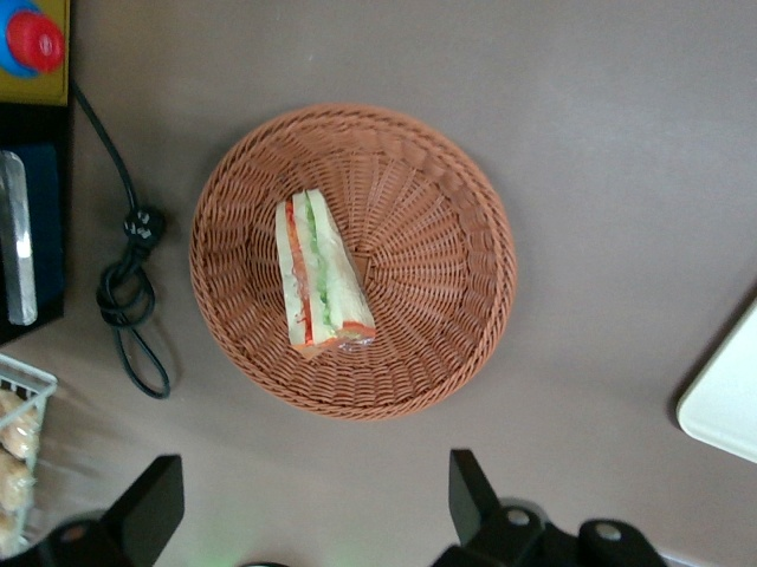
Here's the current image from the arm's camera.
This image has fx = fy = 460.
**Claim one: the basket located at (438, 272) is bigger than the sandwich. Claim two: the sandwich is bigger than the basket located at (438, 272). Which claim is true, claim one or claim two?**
claim one

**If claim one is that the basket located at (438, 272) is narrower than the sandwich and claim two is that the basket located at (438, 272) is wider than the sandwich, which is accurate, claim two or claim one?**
claim two

